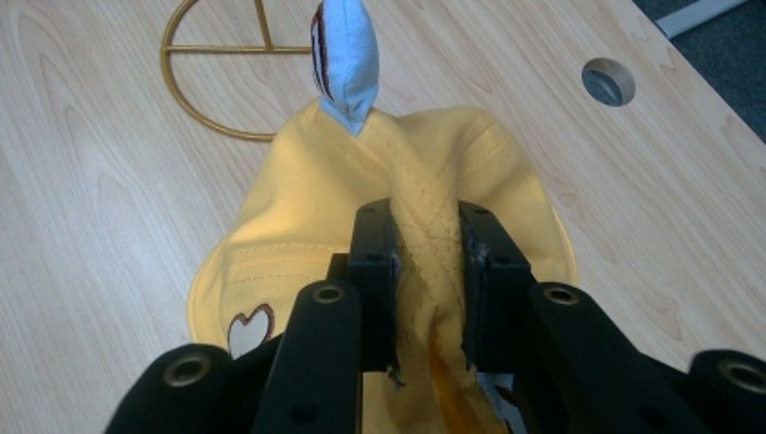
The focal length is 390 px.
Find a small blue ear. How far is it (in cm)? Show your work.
Position in the image: (345, 60)
Opposite edges: (313, 67), (378, 67)
Size in pixels = 378 - 313 = 65 px
Real size ≈ 2.0 cm
Distance = focal length * real size / size in pixels = 390 * 2.0 / 65 = 12.0 cm
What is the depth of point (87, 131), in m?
0.28
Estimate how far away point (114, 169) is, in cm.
27.0
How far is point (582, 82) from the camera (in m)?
0.34
